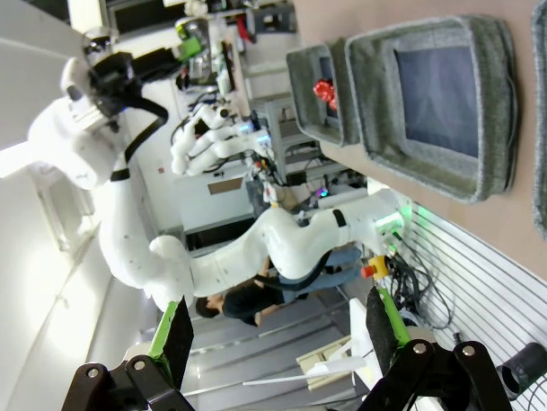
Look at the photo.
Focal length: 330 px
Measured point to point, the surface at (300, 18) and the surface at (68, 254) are 263 centimetres apart.
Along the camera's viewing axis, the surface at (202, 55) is 45 centimetres out.
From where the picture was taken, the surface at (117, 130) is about 55 centimetres away.
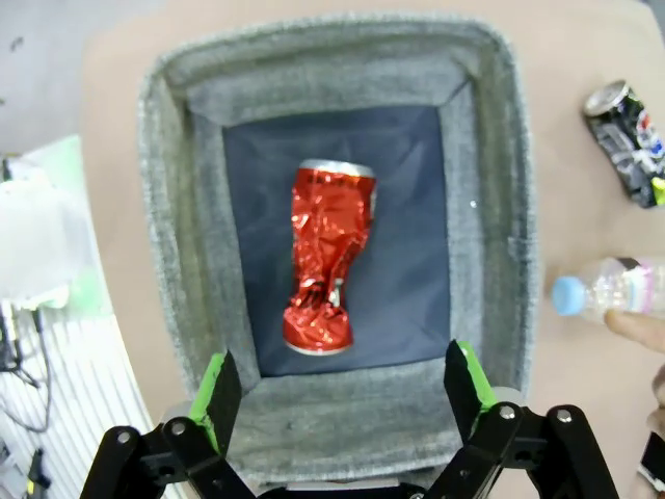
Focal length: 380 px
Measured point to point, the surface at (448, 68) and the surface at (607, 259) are 22 centimetres apart.
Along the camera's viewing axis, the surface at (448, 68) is 24 centimetres out.
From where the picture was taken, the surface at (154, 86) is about 19 centimetres away.
